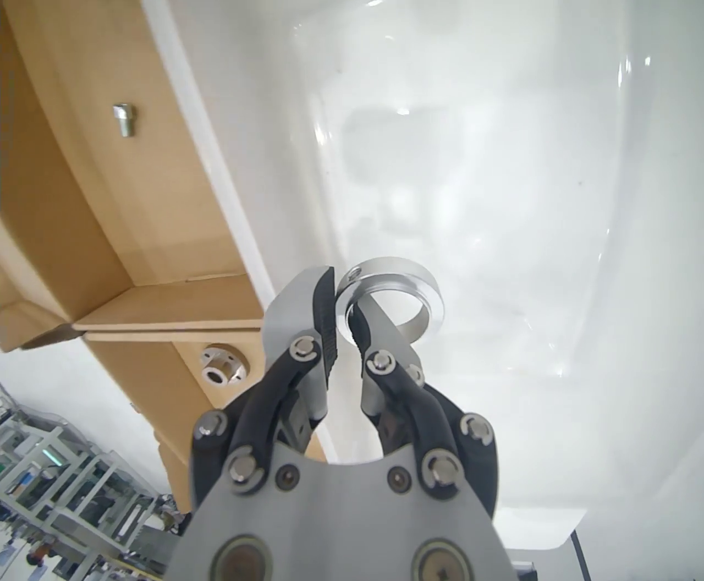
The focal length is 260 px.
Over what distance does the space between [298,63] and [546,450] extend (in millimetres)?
399

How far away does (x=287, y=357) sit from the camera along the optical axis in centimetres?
8.8

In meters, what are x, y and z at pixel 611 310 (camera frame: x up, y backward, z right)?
(-0.012, -0.175, 0.191)

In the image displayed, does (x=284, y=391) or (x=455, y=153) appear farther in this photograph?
(x=455, y=153)

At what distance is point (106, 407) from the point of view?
2064mm

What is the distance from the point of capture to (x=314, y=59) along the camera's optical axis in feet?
0.47

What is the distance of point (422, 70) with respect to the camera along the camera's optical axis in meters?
0.14

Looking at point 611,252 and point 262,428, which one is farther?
point 611,252

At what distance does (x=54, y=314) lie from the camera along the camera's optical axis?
21.9cm

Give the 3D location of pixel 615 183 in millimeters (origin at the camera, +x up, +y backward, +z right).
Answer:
(64, -140, 158)

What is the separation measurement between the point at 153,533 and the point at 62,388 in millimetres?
2129

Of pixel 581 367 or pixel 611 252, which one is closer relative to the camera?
pixel 611 252

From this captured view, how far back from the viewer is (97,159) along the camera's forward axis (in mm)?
199

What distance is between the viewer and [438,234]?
0.18 m

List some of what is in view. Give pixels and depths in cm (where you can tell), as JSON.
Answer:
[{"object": "flanged hub", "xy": [221, 368], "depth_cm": 27.5}, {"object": "silver metal ring", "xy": [423, 309]}]

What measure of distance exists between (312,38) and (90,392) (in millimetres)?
2902

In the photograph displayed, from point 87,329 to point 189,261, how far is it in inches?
3.95

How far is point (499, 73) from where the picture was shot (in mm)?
128
